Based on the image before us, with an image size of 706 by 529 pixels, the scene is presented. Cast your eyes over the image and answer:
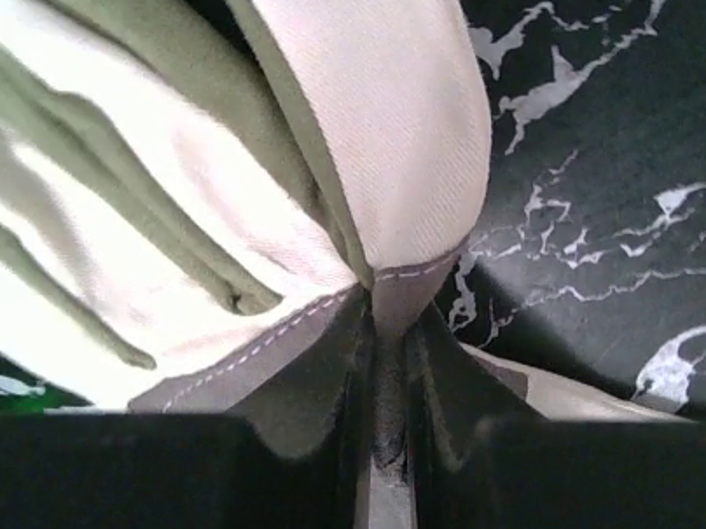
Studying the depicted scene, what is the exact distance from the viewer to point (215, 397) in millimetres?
173

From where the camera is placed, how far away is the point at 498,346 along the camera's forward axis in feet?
0.544

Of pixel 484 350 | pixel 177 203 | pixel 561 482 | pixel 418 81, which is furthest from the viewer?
pixel 484 350

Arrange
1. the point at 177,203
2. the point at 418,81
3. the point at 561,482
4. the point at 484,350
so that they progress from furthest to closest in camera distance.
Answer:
the point at 484,350, the point at 177,203, the point at 418,81, the point at 561,482

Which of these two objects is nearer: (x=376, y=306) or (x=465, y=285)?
(x=376, y=306)

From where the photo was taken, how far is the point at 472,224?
13.5 centimetres

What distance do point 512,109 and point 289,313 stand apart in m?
0.067

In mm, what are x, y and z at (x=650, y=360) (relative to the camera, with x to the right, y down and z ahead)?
(73, 23, 164)

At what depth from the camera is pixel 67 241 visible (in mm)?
148

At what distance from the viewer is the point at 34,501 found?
34mm

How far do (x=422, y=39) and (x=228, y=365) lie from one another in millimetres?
93

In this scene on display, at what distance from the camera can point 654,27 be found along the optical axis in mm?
115

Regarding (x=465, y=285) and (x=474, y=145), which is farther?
(x=465, y=285)

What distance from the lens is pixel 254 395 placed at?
8.9 centimetres

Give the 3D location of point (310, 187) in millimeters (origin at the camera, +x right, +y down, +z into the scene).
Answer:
(-8, -15, 134)

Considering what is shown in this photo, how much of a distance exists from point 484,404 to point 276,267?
2.82 inches

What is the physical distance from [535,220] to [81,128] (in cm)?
9.2

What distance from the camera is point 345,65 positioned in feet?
0.385

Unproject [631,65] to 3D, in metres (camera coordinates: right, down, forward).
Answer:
(0.051, -0.036, 0.120)

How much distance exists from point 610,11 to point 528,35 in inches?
0.58

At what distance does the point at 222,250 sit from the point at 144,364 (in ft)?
0.143

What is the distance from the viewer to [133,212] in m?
0.141

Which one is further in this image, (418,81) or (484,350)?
(484,350)
